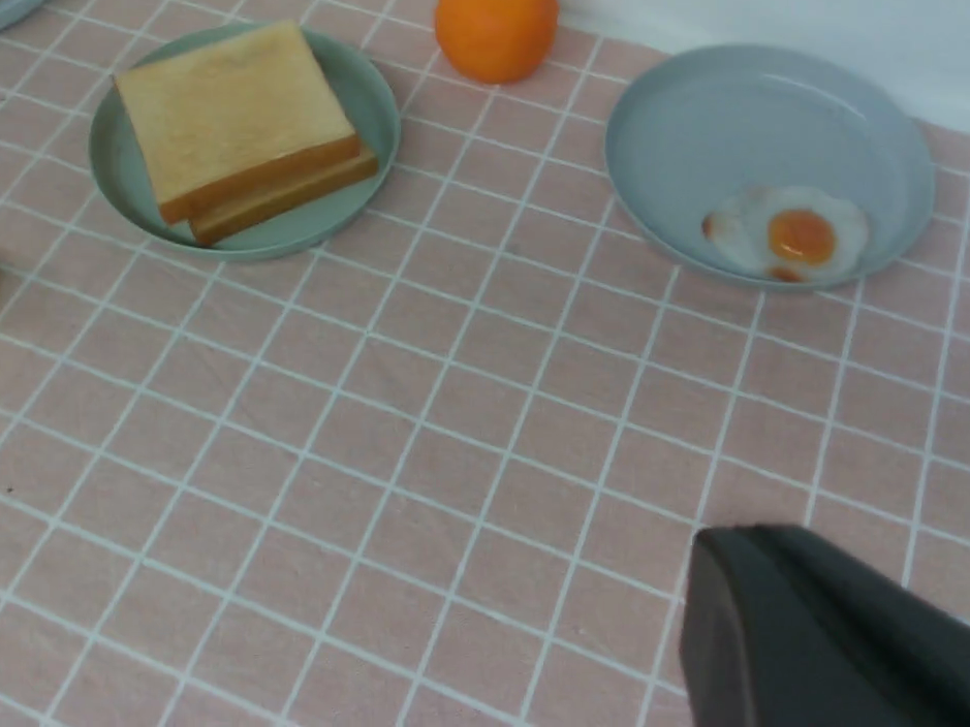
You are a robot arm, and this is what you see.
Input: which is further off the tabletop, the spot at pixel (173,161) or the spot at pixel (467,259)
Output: the spot at pixel (173,161)
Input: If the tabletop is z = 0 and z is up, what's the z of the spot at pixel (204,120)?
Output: about 4.4 cm
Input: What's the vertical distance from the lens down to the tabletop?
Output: about 43.2 cm
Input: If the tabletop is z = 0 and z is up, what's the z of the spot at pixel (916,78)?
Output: about 1.6 cm
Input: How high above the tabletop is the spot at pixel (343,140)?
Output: about 4.8 cm
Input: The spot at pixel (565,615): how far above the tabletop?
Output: about 0.0 cm
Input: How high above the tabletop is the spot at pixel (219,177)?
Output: about 4.6 cm
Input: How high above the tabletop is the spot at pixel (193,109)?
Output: about 4.4 cm
